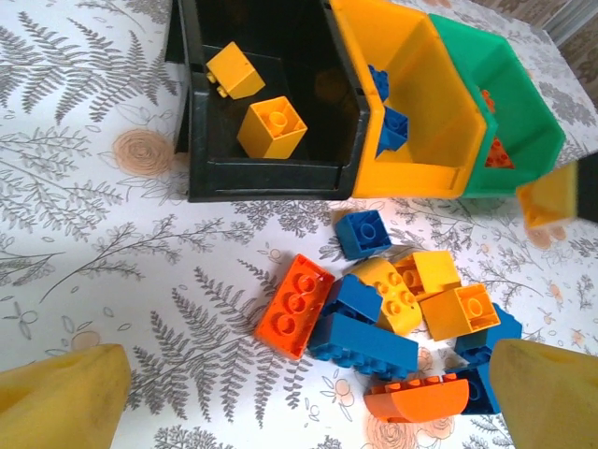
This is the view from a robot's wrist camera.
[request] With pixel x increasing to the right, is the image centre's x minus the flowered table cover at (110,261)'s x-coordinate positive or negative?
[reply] positive
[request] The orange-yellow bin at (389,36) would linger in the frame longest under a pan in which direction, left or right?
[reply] right
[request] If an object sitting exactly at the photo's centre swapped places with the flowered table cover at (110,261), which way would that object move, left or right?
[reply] left
